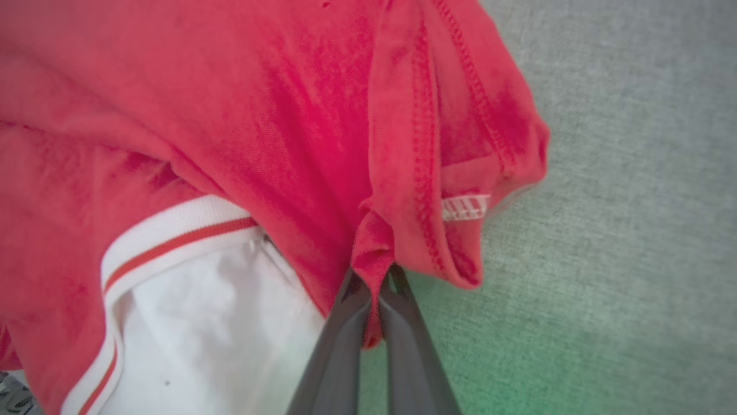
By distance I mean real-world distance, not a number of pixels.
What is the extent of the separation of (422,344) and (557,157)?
0.073m

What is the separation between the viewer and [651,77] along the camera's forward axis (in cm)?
8.6

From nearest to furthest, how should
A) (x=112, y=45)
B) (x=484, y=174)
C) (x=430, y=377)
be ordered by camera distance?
1. (x=430, y=377)
2. (x=484, y=174)
3. (x=112, y=45)

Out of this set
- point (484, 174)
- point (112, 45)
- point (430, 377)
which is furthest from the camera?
point (112, 45)

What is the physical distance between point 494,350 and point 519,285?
23 millimetres

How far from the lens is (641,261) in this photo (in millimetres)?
84

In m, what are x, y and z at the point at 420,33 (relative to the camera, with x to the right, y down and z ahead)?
(0.015, -0.049, 0.079)

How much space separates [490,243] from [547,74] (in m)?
0.059

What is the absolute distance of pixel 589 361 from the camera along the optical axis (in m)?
0.086

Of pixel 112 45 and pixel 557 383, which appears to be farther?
pixel 112 45

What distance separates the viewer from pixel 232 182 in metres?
0.094

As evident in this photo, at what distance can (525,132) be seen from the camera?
0.080 meters

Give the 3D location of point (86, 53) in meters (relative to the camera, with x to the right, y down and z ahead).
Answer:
(-0.114, -0.062, 0.108)

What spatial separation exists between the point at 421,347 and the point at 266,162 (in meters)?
0.074

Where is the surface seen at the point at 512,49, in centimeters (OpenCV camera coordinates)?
(4.8, -5.3, 9.4)

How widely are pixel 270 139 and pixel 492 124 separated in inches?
2.79

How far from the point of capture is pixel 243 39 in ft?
0.335

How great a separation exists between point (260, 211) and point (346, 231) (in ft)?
0.095

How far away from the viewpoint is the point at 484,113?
0.081 meters

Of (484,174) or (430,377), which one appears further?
(484,174)

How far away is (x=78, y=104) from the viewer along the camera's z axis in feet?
0.373

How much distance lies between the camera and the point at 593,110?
8.9 centimetres
